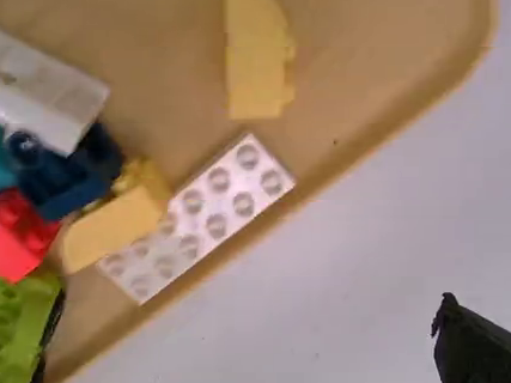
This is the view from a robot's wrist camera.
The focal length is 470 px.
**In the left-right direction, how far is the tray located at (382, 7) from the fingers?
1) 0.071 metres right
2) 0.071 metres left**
1

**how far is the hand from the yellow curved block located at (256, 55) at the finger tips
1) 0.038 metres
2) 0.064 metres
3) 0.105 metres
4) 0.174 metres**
3

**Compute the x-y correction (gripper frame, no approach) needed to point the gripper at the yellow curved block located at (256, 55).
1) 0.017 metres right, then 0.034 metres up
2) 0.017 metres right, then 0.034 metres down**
1

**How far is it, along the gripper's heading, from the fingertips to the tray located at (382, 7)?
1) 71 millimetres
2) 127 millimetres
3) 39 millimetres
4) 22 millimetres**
2

